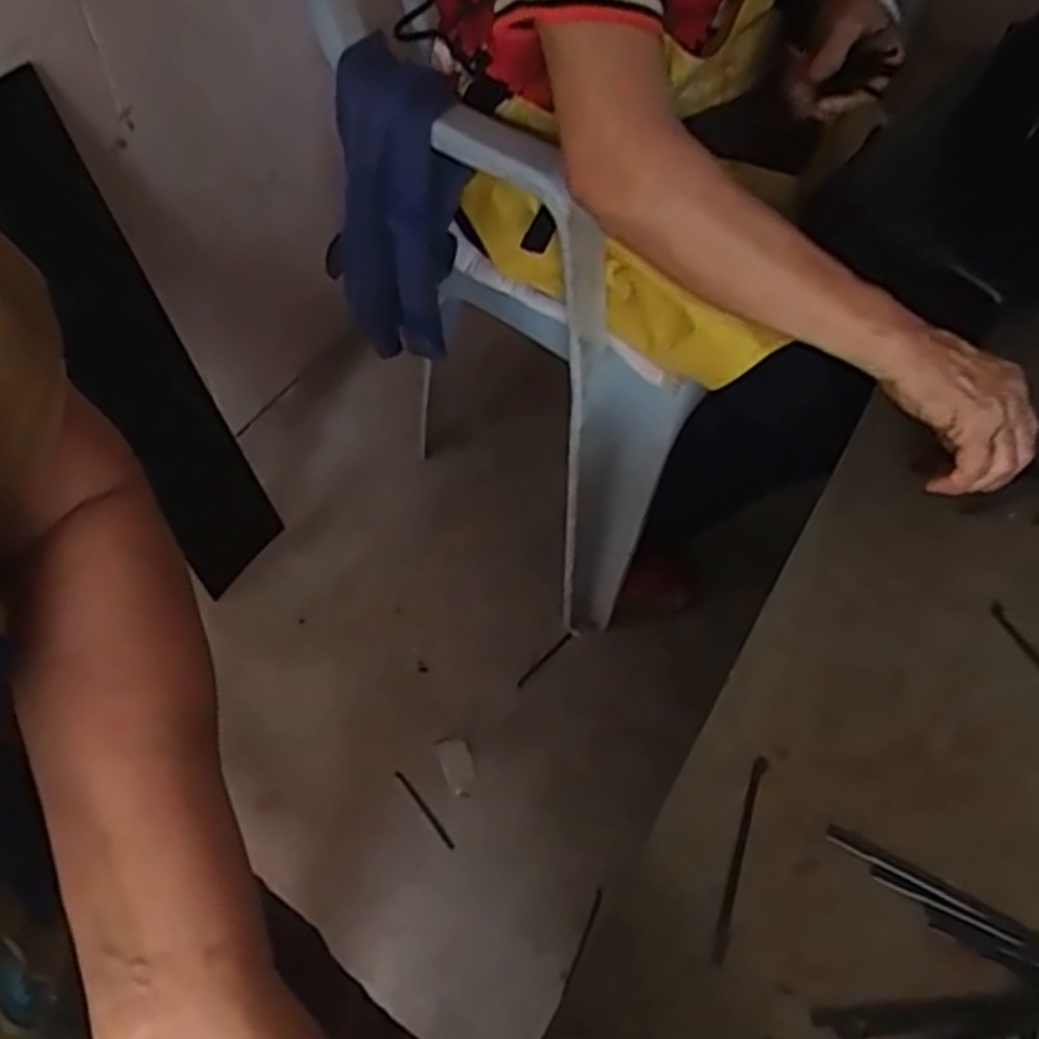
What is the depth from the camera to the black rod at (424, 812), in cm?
103.0
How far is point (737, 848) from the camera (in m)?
0.48
